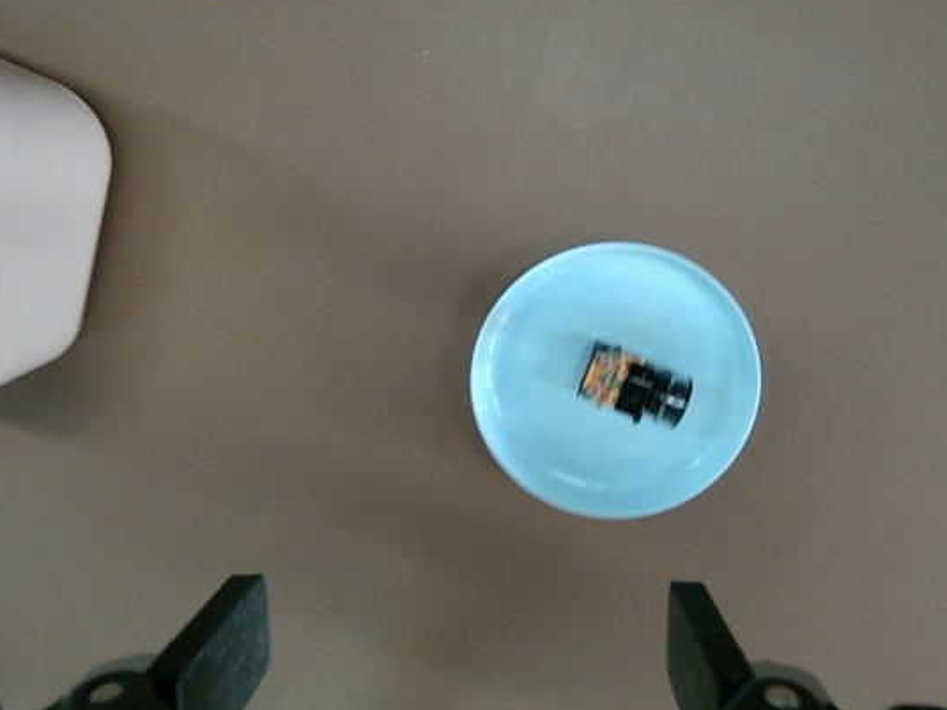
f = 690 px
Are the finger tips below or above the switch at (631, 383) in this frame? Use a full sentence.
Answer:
The finger tips appear below the switch at (631, 383) in the frame.
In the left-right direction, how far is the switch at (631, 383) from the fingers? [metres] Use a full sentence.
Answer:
The side offset from the fingertips to the switch at (631, 383) works out to 0.082 m right.
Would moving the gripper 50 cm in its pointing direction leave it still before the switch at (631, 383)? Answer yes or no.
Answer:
no
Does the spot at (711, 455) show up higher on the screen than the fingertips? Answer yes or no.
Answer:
Yes.
